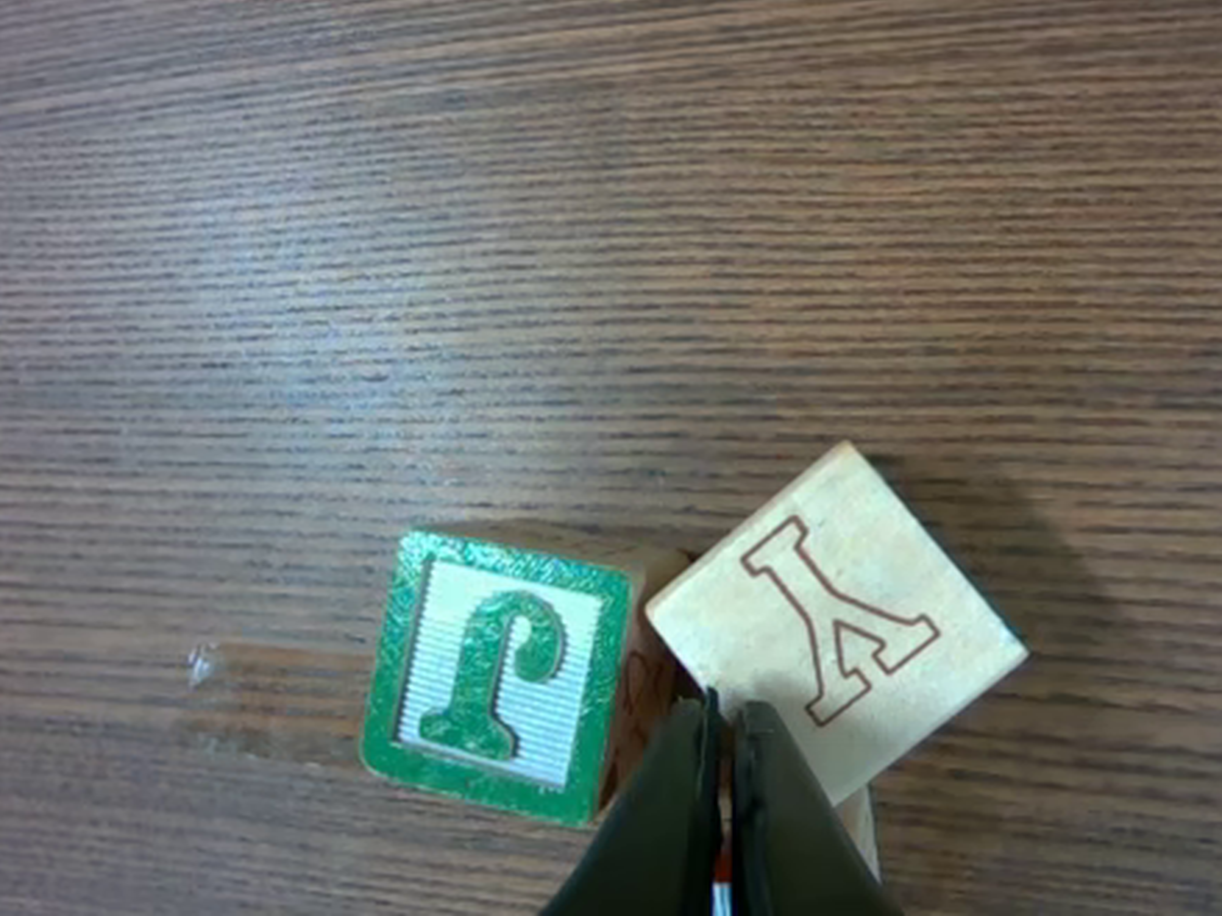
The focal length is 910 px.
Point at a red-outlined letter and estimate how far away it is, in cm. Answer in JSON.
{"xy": [839, 619], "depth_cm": 9.9}
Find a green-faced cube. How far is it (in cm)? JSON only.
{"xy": [513, 691], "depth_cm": 10.4}
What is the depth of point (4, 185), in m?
0.161
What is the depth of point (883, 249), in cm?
12.9
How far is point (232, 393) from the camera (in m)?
0.148
